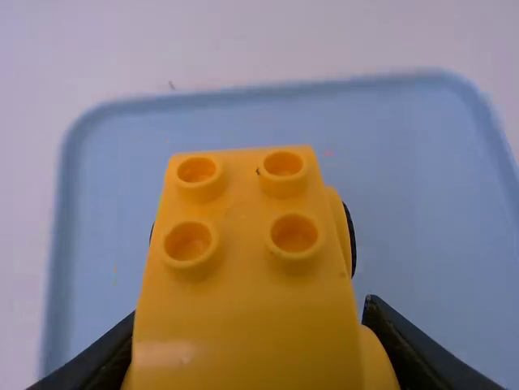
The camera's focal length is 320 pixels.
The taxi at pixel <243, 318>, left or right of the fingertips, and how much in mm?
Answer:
Left: 3 millimetres
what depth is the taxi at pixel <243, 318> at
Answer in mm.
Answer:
51 millimetres
